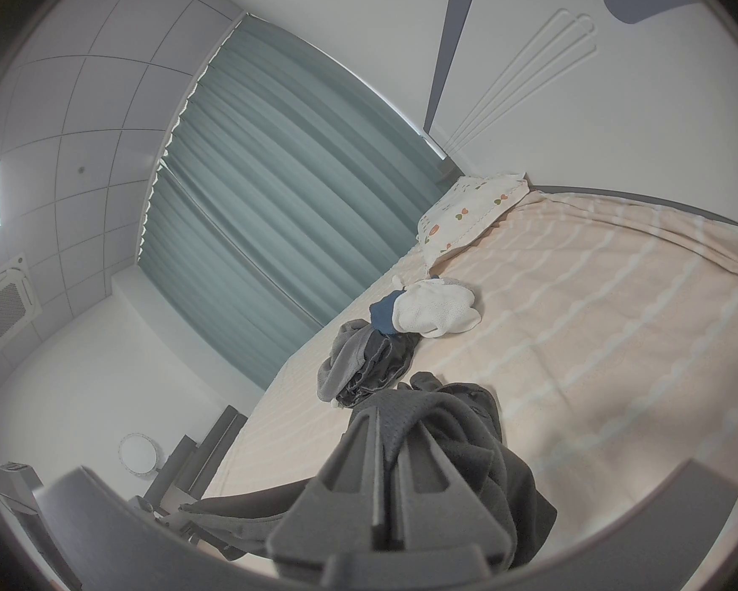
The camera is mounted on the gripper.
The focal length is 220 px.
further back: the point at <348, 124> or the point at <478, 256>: the point at <348, 124>
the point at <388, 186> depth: 146.5 cm
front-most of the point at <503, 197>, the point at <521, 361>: the point at <521, 361>
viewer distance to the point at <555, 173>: 35.2 cm
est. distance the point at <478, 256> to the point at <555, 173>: 28.4 cm
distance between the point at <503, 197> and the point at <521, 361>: 52.9 cm
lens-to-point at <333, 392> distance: 49.0 cm
